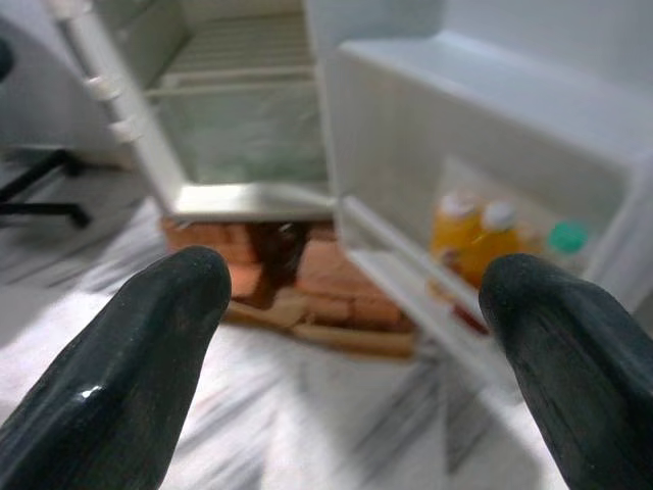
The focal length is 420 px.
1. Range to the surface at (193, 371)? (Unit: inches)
About 3.3in from the camera.
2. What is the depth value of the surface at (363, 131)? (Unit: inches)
I'd say 20.5in.
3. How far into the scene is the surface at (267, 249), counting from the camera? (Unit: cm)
The depth is 98.6cm.
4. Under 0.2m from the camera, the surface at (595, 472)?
Yep
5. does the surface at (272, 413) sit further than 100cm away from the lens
Nope
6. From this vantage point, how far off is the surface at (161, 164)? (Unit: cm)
Around 83.1cm.
